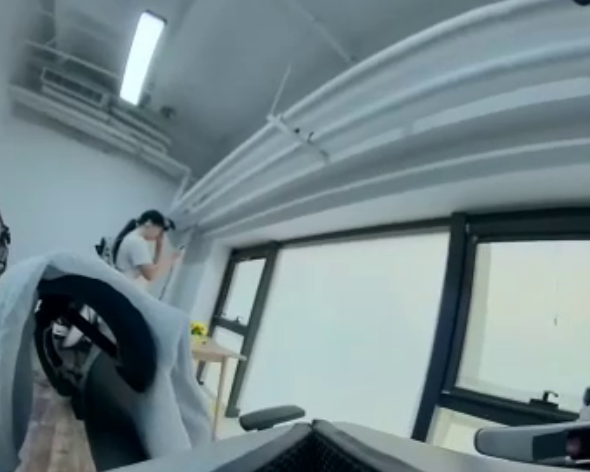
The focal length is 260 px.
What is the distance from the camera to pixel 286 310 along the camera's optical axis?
83.02 inches

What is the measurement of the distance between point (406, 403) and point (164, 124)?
13.697 ft

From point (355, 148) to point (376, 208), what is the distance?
0.347m

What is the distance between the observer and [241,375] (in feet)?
6.839

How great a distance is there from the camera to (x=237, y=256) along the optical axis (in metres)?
3.099

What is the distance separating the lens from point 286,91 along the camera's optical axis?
2705mm

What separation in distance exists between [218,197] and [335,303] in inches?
59.00

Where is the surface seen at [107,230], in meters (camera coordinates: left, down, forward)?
(2.567, -0.164, 3.229)

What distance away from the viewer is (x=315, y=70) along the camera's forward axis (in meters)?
2.358

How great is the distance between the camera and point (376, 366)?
130.2 cm

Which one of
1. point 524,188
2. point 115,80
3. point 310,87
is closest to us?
point 524,188

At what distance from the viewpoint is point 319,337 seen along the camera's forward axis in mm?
1717

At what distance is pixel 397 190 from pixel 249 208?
1.604 metres

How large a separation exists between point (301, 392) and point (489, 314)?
1.280 m

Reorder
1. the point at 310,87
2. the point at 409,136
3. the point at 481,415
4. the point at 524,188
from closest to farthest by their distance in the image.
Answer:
the point at 481,415 → the point at 524,188 → the point at 409,136 → the point at 310,87

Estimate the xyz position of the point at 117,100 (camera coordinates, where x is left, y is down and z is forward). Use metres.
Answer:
(2.258, -1.845, 2.991)

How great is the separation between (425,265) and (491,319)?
476 mm

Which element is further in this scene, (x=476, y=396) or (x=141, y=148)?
(x=141, y=148)

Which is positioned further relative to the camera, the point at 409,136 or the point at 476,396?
the point at 409,136

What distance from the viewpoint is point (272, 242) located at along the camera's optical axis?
2582mm

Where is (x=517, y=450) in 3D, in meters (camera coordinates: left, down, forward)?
(-0.175, 0.155, 0.120)

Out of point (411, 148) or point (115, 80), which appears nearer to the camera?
point (411, 148)

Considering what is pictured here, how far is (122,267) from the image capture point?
169.0cm
